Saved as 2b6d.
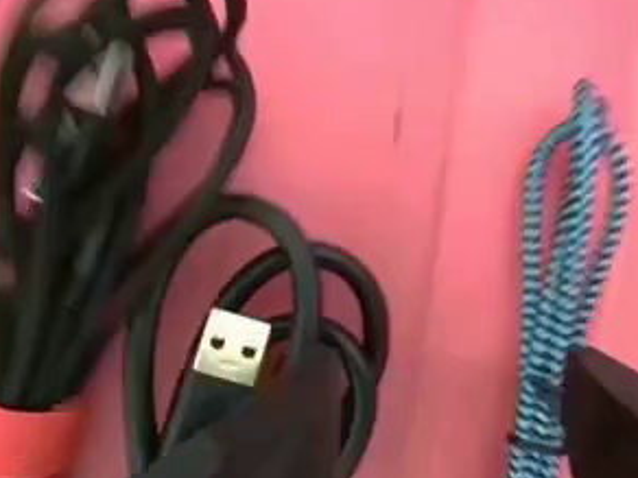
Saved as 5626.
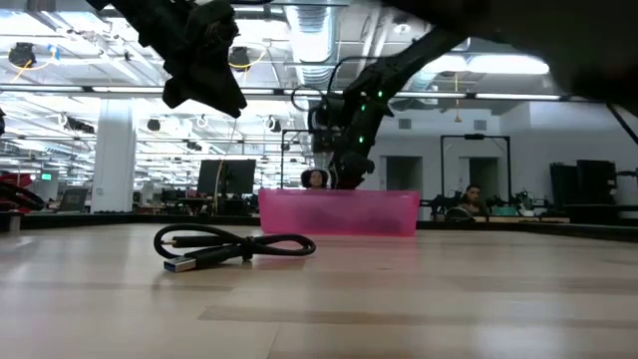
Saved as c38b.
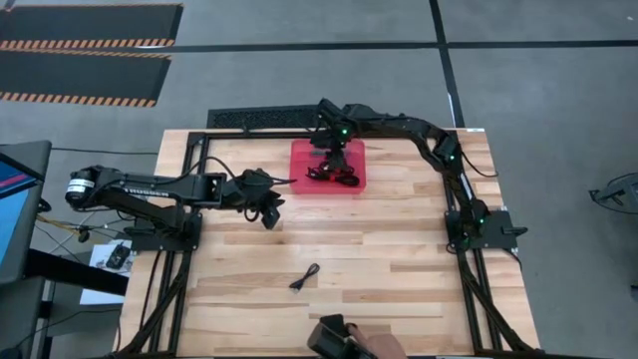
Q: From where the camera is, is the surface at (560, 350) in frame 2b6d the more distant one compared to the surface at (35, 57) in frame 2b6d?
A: yes
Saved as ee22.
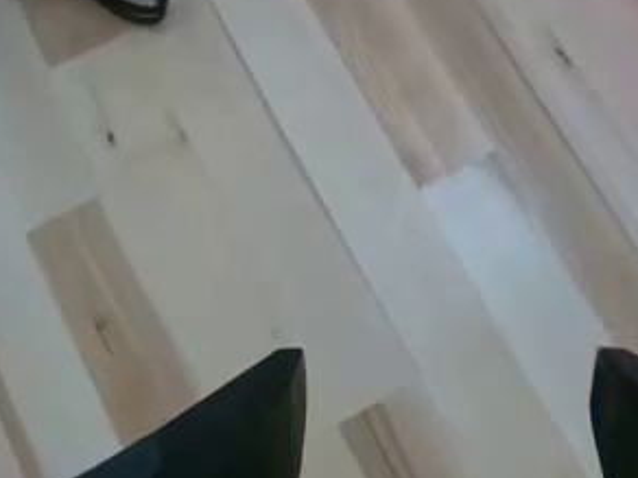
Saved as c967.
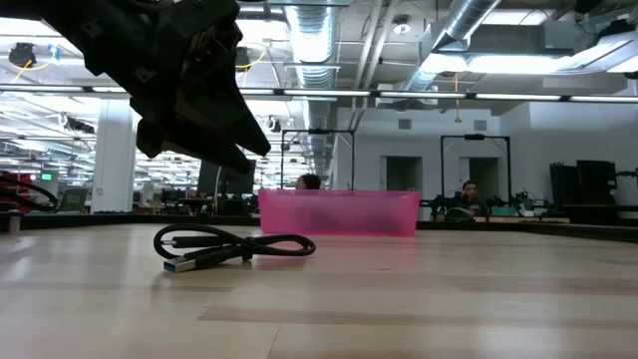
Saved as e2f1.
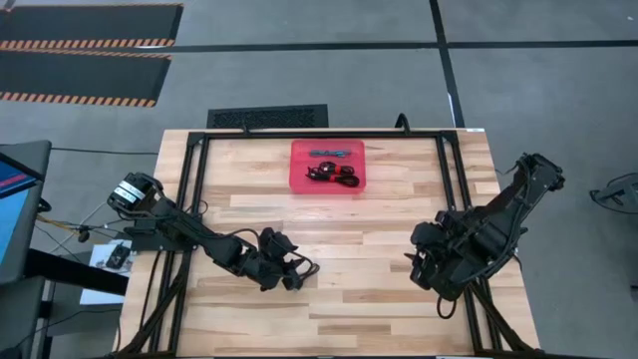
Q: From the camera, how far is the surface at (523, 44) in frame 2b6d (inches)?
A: 6.6
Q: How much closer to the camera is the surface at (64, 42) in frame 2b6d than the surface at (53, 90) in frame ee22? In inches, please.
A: 10.3
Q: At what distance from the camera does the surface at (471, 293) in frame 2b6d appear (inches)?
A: 6.5
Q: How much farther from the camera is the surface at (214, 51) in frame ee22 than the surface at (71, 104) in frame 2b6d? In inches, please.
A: 10.1
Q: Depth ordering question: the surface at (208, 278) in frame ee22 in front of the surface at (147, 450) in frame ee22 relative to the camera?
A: no
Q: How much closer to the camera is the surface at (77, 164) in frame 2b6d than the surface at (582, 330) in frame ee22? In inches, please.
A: 8.0
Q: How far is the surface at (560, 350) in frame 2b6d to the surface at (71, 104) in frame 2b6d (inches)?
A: 4.5
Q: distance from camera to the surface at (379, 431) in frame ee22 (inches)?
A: 13.1
